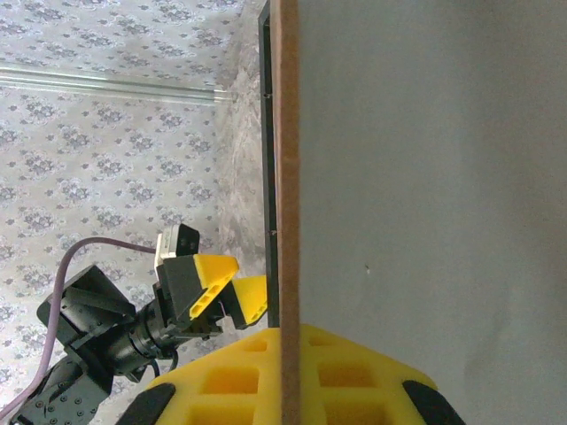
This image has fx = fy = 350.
Could you estimate how far pixel (354, 184) is from the camera, in cm?
roughly 25.8 cm
Please estimate how far pixel (159, 28) lies from pixel (354, 184). Measure in cm.
roughly 52.1 cm
Would you say pixel (238, 209) sits under 20 cm away from the camera? True or false?
false
